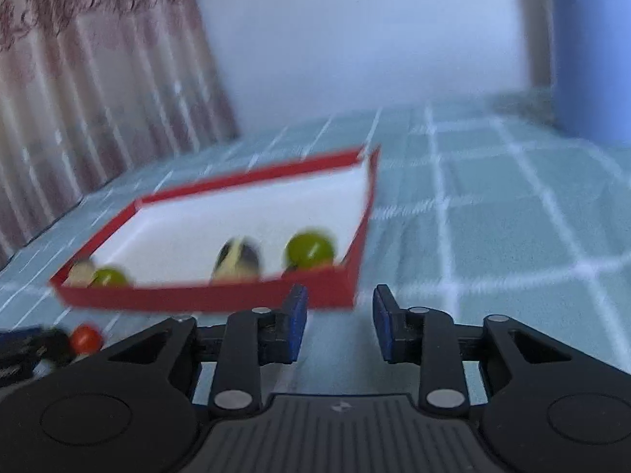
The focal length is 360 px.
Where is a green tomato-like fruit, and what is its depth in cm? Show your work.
Location: (310, 250)
Edge pixels: (285, 255), (332, 243)
Span in pixels = sqrt((332 - 285)^2 + (255 - 243)^2) = 49 px
Actual span: about 3.3 cm
Distance from the camera = focal length * actual span / span in pixels = 360 * 3.3 / 49 = 24.2 cm
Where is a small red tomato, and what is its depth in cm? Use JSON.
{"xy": [84, 339], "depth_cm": 21.5}
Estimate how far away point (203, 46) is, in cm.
128.9
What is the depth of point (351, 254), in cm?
21.5
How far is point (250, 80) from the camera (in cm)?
129.8
